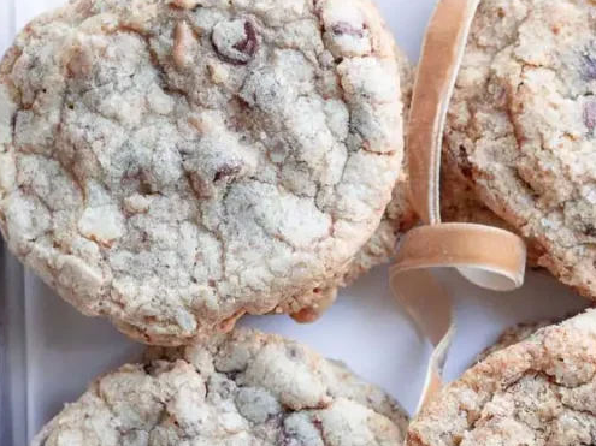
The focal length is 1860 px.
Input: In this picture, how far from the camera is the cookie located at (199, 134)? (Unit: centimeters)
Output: About 42.2 centimeters
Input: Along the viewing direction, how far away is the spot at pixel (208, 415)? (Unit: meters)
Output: About 0.445 meters
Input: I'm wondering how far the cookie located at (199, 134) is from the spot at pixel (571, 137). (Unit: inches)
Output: About 3.5 inches
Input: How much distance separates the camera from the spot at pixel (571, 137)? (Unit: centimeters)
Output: About 43.9 centimeters
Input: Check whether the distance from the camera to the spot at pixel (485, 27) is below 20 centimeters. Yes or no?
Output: No
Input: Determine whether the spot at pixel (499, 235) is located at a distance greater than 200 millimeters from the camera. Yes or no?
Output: Yes
